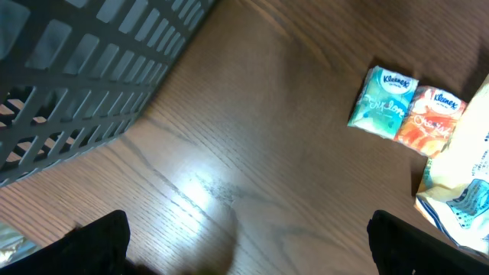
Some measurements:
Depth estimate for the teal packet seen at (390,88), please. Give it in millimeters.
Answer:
Around 281 mm
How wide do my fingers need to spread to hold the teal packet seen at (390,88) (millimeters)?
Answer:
Around 55 mm
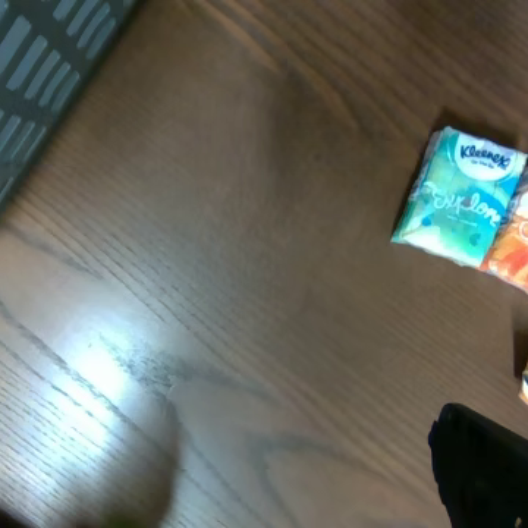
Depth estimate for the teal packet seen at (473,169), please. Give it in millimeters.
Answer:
Around 281 mm
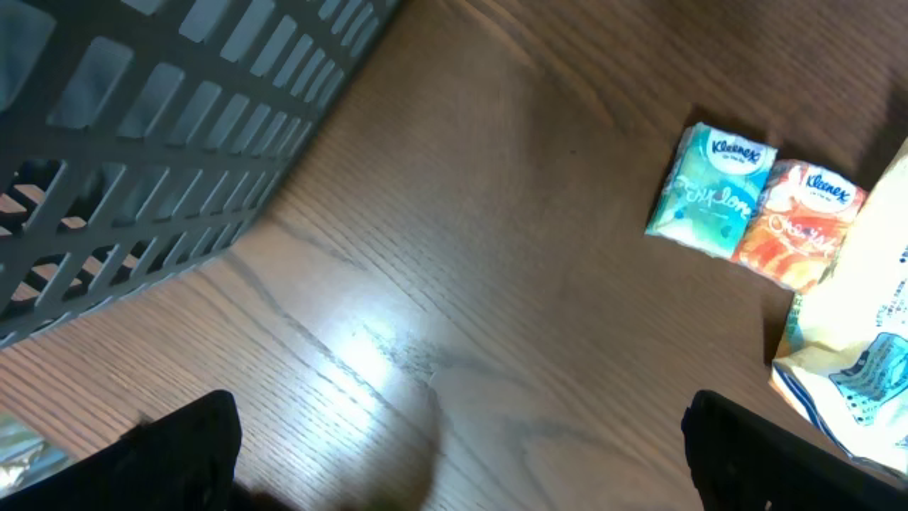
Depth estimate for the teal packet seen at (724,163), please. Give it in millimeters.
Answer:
Around 281 mm
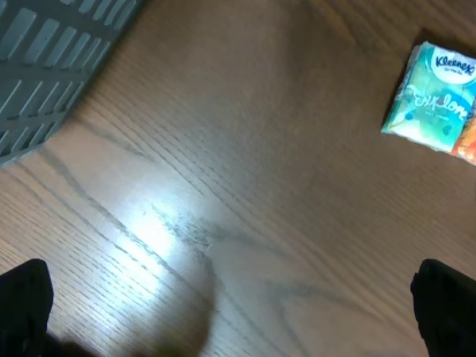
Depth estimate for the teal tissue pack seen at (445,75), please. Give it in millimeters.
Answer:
Around 281 mm
